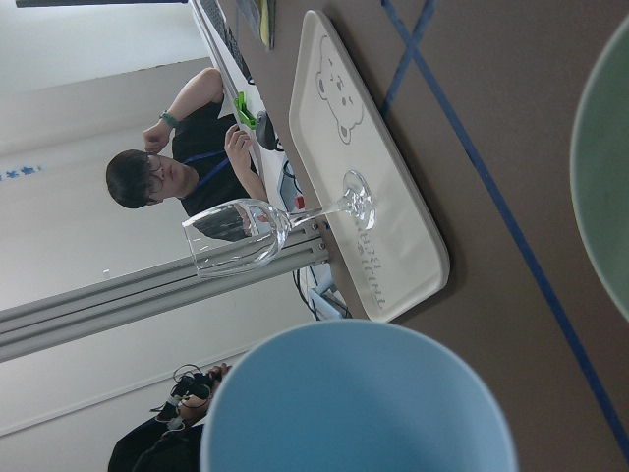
> Which would the camera see as farther away: pixel (501, 258) or pixel (248, 139)?
pixel (248, 139)
> What's the distance from my viewpoint to pixel (314, 167)?
63.2 cm
> Distance, pixel (162, 187) to pixel (518, 87)?
143.8 cm
> How far back from the lens is pixel (162, 187)?
155.2 cm
> is pixel (336, 103) nearer to camera compared to pixel (518, 87)
Write 1 for yes and 0 for no.
0
> Pixel (141, 385) — depth?
235.1 cm
> How far off is pixel (141, 385) from pixel (314, 167)?
211.9 cm
> How much is the distance from pixel (336, 103) to pixel (248, 139)?
95.3 cm
